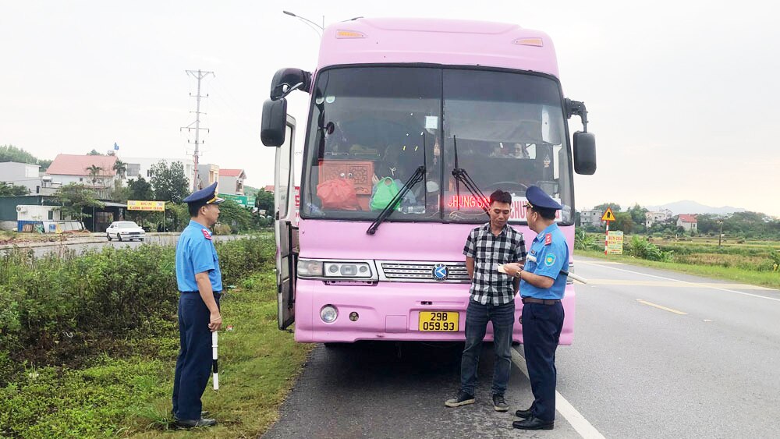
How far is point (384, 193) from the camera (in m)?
5.379
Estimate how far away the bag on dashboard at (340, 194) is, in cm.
539.1
